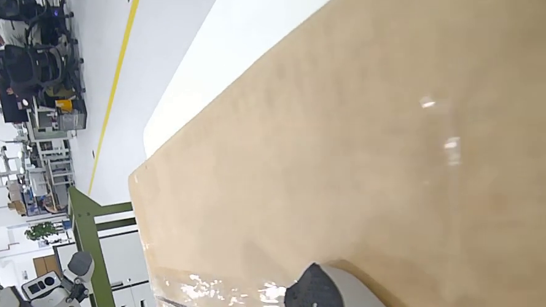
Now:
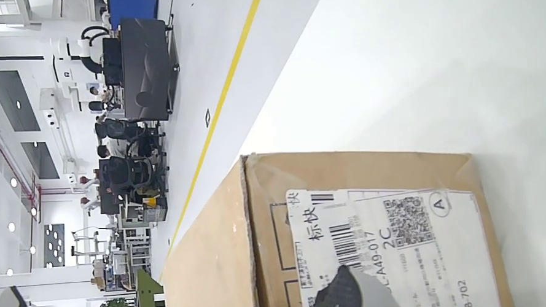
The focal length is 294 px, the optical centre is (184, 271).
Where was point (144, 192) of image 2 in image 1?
[56, 93]
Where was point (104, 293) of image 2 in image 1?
[26, 219]
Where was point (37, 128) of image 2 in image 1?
out of view
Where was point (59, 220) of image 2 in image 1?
out of view
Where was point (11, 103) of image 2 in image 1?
out of view
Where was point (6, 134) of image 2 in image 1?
out of view
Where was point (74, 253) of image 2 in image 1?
out of view
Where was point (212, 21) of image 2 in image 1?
out of view
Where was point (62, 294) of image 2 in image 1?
out of view
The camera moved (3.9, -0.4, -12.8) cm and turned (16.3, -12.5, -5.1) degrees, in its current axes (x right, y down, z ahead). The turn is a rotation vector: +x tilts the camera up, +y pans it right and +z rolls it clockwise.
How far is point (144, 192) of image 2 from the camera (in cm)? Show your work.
Same point in image 1: (56, 93)
Lens distortion: too large to triangulate
Depth ≈ 456.4 cm
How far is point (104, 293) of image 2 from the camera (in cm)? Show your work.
Same point in image 1: (26, 219)
Lens distortion: small
Corrected for the turn = (26, 219) rotated by (-16.3, 12.5, 5.1) degrees = (104, 294)
Shift in y = 294 - 293 = 1 px, too small to triangulate
Depth ≈ 592.6 cm
